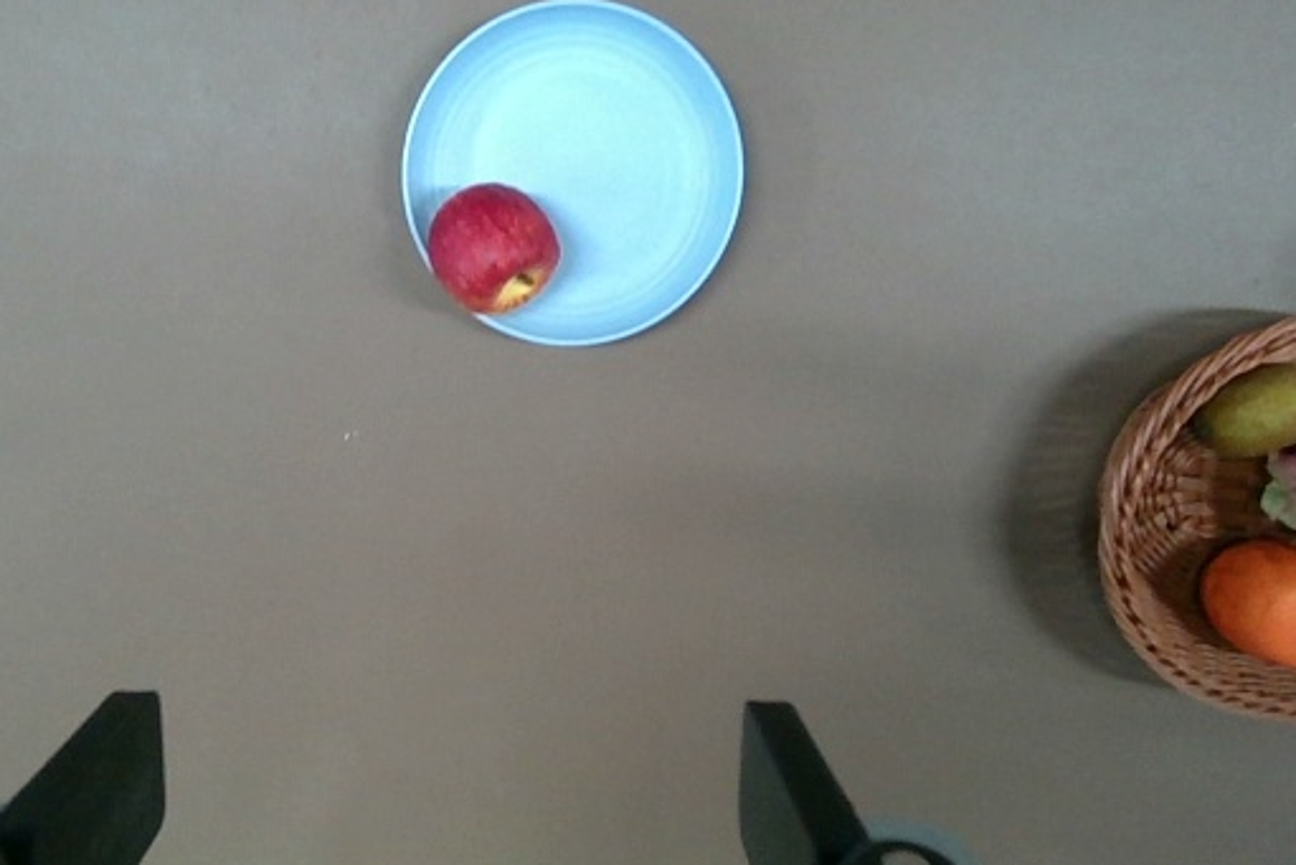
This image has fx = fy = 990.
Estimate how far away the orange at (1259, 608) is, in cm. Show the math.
Real span ≈ 6.7 cm
Edge pixels: (1259, 541), (1259, 658)
Span in the image = 658 - 541 = 117 px
Depth = focal length * real span / span in the image = 990 * 6.7 / 117 = 56.7 cm
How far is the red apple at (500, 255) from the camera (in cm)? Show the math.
Real span ≈ 7.3 cm
Edge pixels: (447, 202), (538, 293)
Span in the image = sqrt((538 - 447)^2 + (293 - 202)^2) = 129 px
Depth = focal length * real span / span in the image = 990 * 7.3 / 129 = 56.0 cm
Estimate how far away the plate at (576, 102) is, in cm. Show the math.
Real span ≈ 19.9 cm
Edge pixels: (404, 172), (741, 172)
Span in the image = 741 - 404 = 337 px
Depth = focal length * real span / span in the image = 990 * 19.9 / 337 = 58.5 cm
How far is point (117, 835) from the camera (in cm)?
13.4
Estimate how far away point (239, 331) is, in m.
0.626
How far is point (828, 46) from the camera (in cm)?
58.1
